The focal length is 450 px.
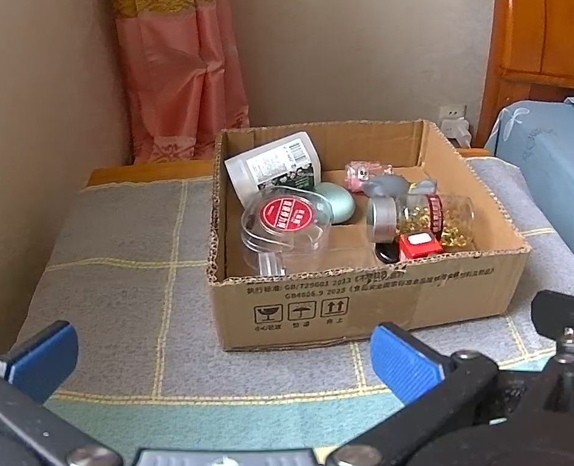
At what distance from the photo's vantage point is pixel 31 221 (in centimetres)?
48.5

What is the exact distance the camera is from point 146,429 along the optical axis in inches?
11.39

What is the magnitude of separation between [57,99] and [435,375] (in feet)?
2.03

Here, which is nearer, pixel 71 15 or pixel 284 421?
pixel 284 421

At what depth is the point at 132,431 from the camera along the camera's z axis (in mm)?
287

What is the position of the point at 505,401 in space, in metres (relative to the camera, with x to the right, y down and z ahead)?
(0.051, 0.038, 0.089)

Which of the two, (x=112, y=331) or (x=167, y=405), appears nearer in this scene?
(x=167, y=405)

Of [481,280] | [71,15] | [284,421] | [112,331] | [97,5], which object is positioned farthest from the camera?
[97,5]

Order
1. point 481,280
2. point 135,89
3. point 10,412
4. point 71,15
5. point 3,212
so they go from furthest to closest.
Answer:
point 135,89
point 71,15
point 3,212
point 481,280
point 10,412

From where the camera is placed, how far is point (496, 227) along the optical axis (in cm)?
37.1

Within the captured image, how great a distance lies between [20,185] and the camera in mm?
461

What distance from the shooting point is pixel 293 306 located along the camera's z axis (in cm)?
31.7

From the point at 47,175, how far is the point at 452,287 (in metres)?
0.50

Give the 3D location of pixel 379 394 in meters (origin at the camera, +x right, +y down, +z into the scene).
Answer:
(0.071, 0.119, 0.317)

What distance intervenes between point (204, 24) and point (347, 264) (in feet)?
1.93

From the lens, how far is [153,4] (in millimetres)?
705

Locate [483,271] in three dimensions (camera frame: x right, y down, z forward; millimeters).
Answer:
(151, 30, 323)

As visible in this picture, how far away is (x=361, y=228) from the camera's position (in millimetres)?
441

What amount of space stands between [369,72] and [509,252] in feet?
3.17

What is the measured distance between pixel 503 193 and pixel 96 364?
1.598ft

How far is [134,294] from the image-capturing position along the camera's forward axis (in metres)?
0.39

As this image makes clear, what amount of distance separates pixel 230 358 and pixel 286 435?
80 mm

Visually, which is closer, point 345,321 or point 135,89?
point 345,321
